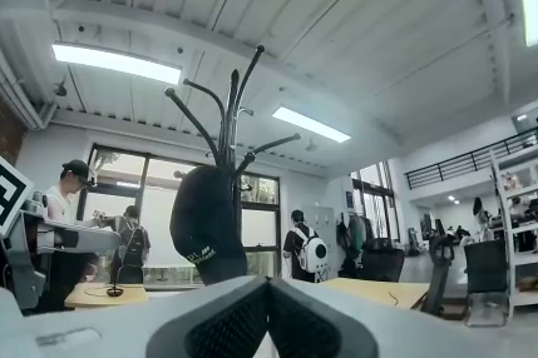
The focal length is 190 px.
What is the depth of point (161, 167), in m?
3.00
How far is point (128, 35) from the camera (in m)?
1.22
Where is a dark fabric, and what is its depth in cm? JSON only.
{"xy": [206, 238], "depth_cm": 34.4}
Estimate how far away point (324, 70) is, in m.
1.79
